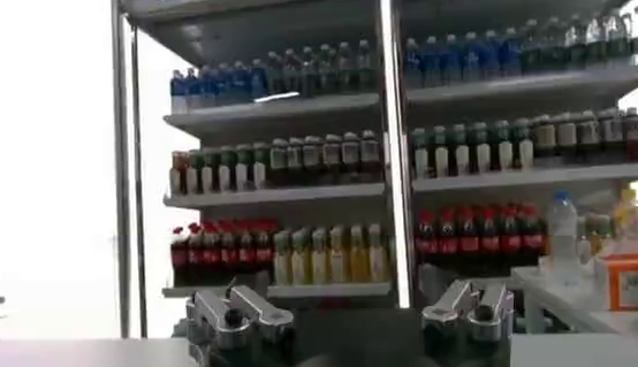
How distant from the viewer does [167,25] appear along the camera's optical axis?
63.45 inches

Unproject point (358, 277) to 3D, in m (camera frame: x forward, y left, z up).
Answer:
(1.379, -0.146, -0.344)

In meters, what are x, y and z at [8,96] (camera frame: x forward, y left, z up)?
(2.528, 1.977, 0.555)

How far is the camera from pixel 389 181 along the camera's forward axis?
126.1 cm

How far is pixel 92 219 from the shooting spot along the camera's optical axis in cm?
237.5

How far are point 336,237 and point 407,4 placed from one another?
3.219ft

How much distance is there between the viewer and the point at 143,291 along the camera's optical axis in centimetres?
144.1

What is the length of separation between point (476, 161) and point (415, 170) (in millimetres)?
221

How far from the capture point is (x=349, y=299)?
5.015ft

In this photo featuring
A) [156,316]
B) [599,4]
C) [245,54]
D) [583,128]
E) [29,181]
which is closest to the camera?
[583,128]

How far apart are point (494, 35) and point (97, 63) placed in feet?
7.433

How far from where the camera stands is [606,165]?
1292mm

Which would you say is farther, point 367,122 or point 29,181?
point 29,181

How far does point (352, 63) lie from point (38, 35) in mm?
2201

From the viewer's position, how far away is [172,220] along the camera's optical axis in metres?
2.242

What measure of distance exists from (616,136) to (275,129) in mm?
1313

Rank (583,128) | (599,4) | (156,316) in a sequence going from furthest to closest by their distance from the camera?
1. (156,316)
2. (599,4)
3. (583,128)

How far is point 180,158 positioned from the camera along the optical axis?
1.604m

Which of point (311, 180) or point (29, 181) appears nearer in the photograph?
point (311, 180)

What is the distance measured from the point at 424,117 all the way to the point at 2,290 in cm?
277.0

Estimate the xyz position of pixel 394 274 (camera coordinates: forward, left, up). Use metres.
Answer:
(1.255, -0.253, -0.304)

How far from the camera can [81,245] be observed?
2.383m
